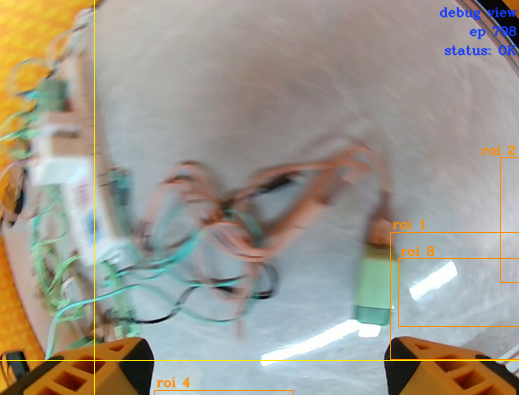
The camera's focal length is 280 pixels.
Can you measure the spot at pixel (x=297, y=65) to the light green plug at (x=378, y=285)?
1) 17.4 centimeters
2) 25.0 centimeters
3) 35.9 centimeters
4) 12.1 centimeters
1)

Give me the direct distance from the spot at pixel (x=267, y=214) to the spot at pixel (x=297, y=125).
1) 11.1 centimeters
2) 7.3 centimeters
2)

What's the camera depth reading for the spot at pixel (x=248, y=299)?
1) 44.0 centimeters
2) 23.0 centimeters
2)

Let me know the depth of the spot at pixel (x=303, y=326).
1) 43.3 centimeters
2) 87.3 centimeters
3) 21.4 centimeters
3)

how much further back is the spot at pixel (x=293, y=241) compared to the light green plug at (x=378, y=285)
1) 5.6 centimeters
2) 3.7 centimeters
1)

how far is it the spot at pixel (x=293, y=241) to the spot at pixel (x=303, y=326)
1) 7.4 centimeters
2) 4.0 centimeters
1)

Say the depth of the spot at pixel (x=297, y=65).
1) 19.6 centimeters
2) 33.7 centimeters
1)

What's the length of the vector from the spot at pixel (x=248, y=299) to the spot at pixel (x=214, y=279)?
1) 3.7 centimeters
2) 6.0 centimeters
1)

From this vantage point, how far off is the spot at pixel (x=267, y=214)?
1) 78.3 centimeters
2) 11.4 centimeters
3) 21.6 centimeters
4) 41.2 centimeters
3)

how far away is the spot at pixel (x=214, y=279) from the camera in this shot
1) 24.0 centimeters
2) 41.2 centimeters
1)

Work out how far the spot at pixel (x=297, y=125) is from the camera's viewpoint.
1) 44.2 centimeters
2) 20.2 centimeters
2)

